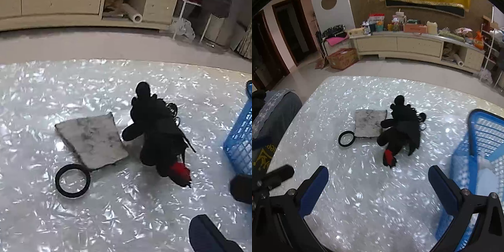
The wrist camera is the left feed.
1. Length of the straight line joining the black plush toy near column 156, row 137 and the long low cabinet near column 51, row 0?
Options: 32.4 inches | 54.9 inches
54.9 inches
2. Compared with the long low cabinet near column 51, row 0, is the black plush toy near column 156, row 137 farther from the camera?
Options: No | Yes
No
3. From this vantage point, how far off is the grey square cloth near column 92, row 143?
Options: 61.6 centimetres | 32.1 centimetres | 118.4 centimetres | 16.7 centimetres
32.1 centimetres
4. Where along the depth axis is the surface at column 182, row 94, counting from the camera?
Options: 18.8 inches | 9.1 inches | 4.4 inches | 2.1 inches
18.8 inches
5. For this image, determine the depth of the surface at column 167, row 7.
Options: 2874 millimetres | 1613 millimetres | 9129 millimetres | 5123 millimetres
1613 millimetres
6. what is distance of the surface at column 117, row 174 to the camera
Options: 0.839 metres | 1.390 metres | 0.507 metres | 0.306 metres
0.306 metres
